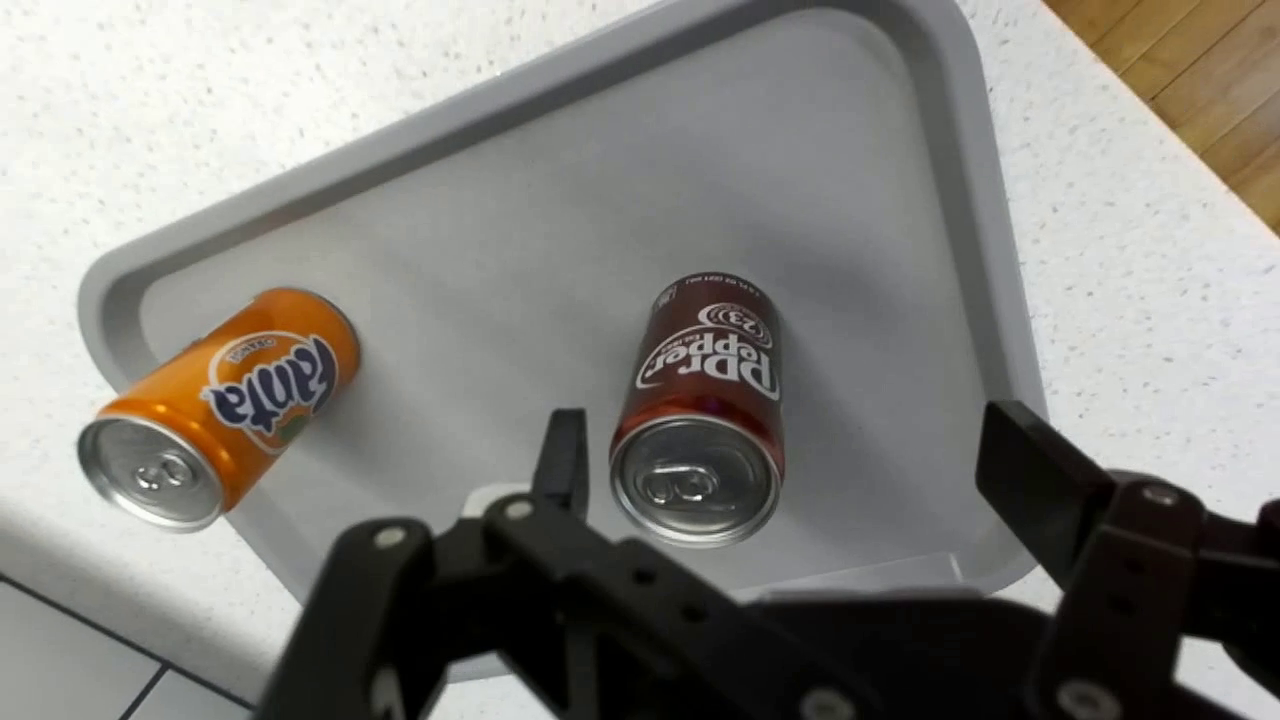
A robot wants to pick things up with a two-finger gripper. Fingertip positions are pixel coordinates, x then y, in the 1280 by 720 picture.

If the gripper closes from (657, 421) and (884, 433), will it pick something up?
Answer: No

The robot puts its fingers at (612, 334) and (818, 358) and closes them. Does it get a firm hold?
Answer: No

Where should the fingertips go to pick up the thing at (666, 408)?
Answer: [[592, 412], [812, 444]]

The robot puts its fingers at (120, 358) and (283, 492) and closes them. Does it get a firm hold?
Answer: Yes

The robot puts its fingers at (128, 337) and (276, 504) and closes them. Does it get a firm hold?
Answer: Yes

